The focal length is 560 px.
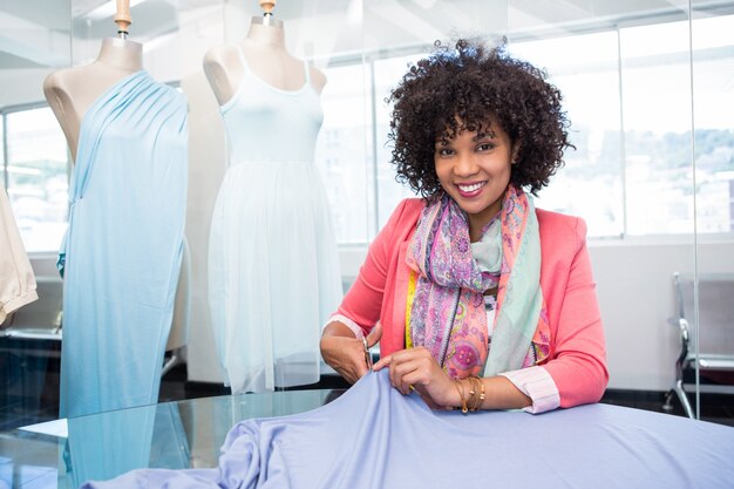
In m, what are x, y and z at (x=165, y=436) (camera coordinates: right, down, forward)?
(-0.41, 0.40, 1.16)

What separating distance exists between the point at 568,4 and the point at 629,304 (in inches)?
64.5

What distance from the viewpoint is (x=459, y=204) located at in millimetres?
1348

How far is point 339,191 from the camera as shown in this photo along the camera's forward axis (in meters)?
3.67

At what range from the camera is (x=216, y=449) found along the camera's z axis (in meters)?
1.08

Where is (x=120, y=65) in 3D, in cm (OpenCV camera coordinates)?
(-96, -69, 218)

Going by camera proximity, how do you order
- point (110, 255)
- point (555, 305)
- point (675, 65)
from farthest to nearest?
point (675, 65) > point (110, 255) > point (555, 305)

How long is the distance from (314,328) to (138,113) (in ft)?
3.57

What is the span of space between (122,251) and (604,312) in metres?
2.46

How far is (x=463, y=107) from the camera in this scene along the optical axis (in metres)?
1.25

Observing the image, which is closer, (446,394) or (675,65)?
(446,394)

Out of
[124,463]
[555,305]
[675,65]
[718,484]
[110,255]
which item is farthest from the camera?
[675,65]

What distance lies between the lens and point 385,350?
142 centimetres

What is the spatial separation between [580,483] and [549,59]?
2.83 metres

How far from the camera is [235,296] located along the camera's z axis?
2227 mm

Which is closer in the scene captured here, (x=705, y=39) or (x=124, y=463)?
(x=124, y=463)

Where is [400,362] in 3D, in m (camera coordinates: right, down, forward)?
(0.06, 0.23, 1.08)

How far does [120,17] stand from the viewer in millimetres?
2166

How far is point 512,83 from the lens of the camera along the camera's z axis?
1283 millimetres

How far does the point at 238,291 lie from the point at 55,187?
5.31 ft

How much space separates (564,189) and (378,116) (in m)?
1.20

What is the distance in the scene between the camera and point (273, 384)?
2256mm

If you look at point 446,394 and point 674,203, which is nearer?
point 446,394
